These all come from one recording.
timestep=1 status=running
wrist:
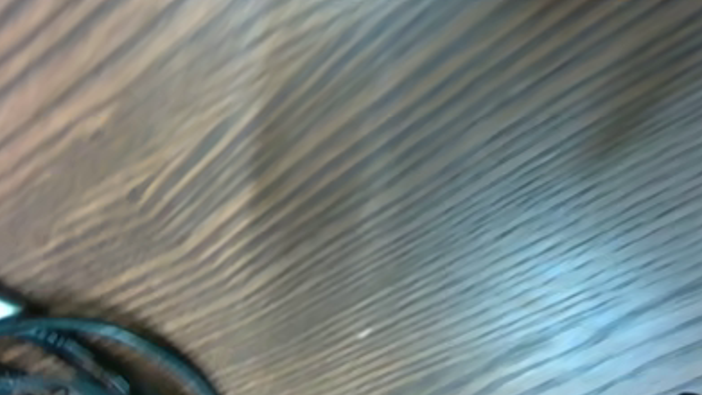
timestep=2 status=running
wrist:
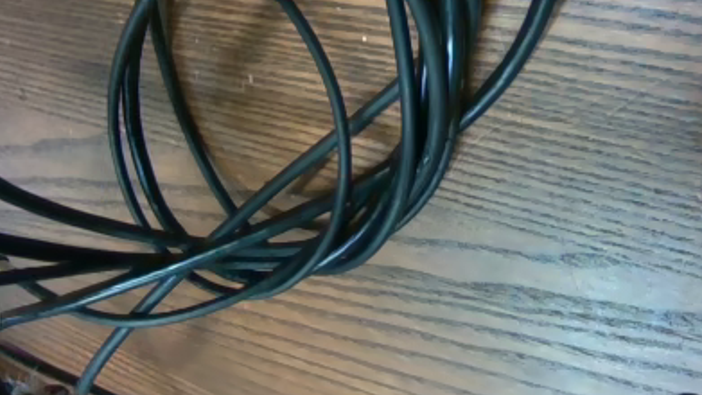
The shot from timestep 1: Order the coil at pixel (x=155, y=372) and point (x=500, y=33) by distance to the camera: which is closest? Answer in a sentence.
Point (x=500, y=33) is nearer the lens.

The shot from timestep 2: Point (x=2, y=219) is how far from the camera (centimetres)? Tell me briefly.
Depth: 30 cm.

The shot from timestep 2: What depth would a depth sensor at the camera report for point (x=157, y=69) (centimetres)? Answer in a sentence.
Point (x=157, y=69) sits about 20 cm away.

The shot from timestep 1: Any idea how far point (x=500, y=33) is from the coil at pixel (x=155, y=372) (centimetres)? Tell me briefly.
approx 15 cm

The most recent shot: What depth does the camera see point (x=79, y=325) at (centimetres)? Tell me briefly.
Around 31 cm.

